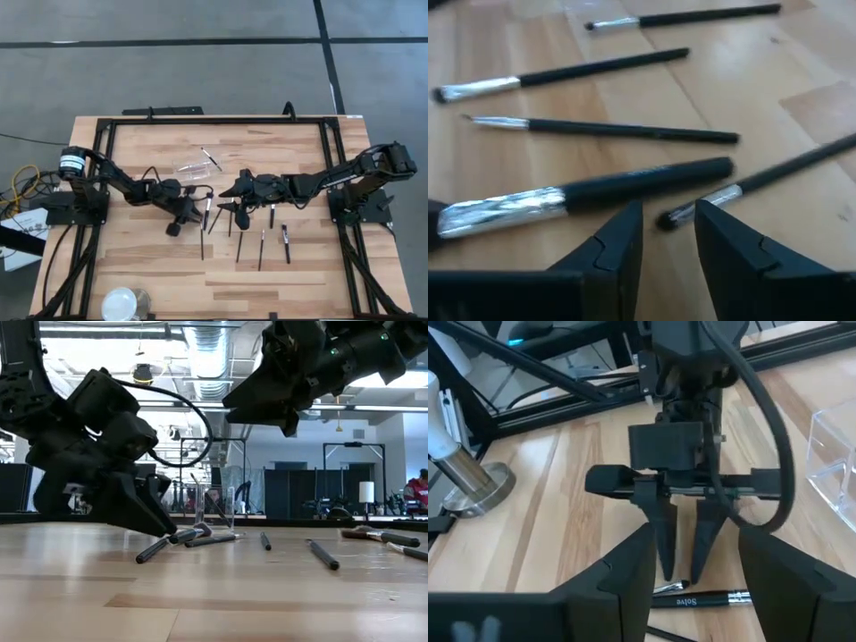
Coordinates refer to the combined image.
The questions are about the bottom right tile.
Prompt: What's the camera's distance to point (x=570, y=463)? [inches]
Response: 17.4

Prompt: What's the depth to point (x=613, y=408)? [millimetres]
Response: 524

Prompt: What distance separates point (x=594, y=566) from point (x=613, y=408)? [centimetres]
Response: 47.9

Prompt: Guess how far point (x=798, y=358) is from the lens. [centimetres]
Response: 47.2

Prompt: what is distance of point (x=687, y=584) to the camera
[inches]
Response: 9.9

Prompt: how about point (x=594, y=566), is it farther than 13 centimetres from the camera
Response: Nope

